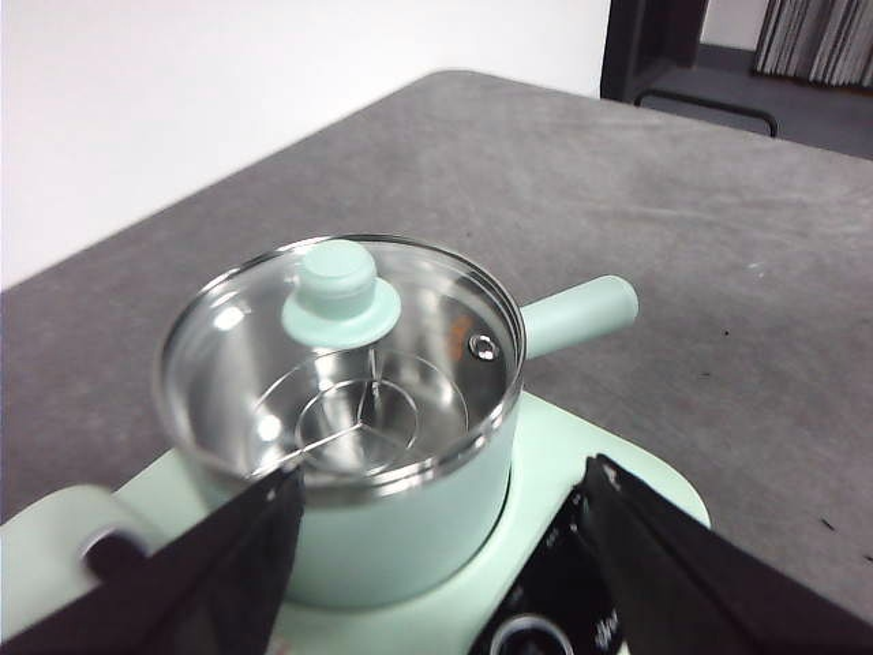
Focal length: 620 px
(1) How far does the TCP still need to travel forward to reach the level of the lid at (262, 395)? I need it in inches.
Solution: Roughly 6.7 inches
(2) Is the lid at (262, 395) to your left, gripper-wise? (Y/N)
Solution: Y
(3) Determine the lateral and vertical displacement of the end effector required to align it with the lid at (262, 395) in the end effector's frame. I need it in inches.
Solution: Left: 3.6 inches, then down: 2.7 inches
